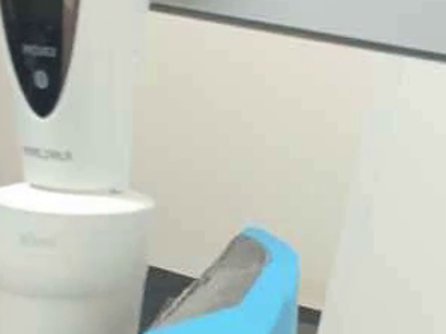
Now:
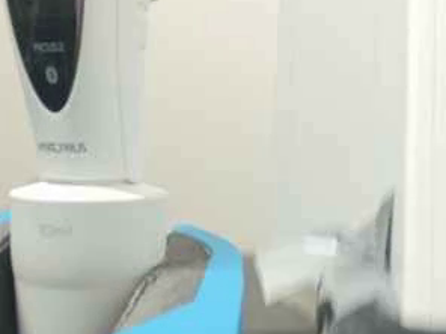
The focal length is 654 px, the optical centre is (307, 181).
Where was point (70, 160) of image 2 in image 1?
moved
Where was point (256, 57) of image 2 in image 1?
[347, 64]
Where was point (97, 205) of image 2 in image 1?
moved
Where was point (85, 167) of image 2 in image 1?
moved
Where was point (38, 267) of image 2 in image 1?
moved
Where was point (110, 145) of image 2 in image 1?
moved
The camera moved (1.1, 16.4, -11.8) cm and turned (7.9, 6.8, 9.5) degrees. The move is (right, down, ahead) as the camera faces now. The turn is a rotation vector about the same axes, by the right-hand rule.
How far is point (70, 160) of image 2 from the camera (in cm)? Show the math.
In image 1: it moved, so can't triangulate
Depth by eye ≈ 10.9 cm
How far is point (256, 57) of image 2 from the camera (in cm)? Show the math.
In image 1: (347, 64)
Lens distortion: small
Without the rotation = (347, 64) rotated by (-7.9, -6.8, -9.5) degrees = (257, 156)
Parallax in y = 156 − 57 = 99 px
Pixels from centre = 156 − 181 = -25 px
Depth = (focal length × move down − pixels from centre × move ahead) ÷ parallax = (654 × 16.4 − (-25) × (-11.8)) ÷ 99 = (10725.6 − 295) ÷ 99 = 10430.6 ÷ 99 = 105.4 cm
